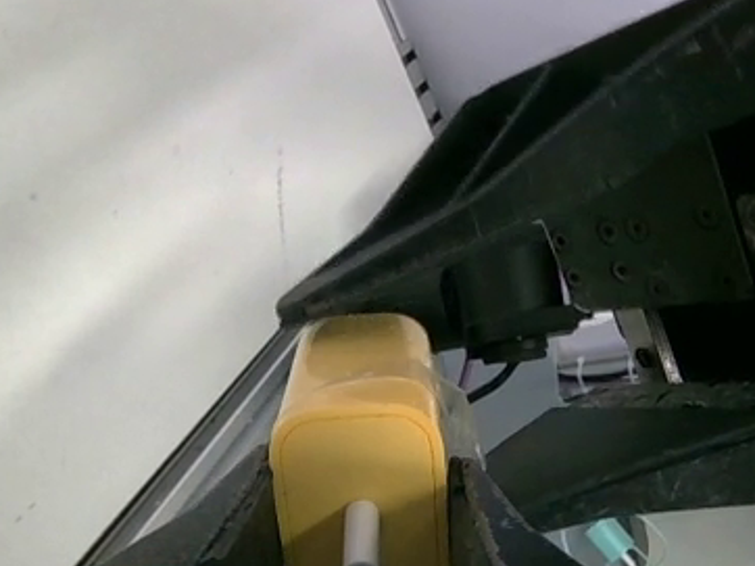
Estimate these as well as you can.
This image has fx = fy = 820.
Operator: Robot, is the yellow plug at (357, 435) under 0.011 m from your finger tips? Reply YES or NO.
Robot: NO
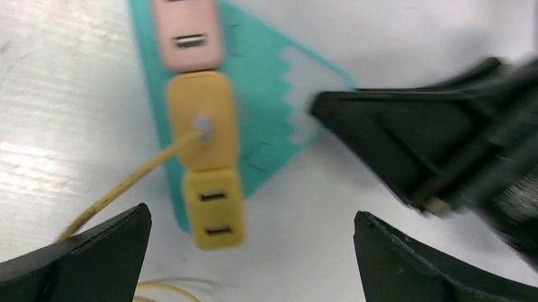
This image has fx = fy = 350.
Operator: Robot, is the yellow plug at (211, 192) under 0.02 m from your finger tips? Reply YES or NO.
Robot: NO
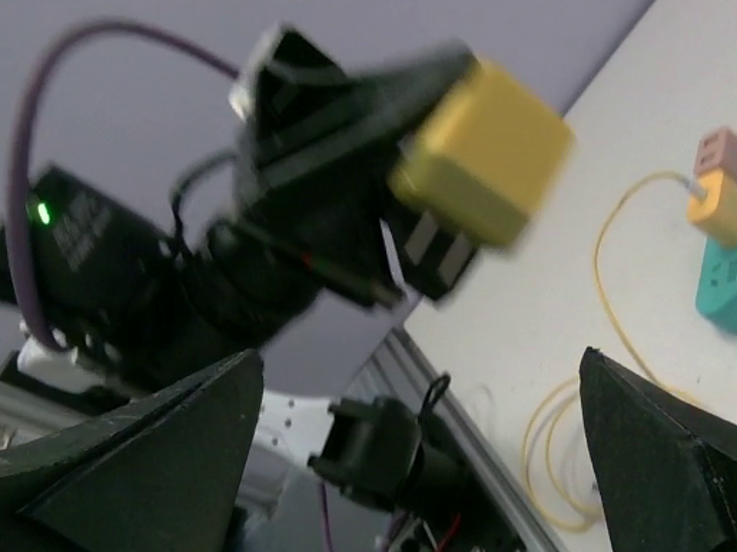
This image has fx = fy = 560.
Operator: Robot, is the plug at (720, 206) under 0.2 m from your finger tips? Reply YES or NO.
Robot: NO
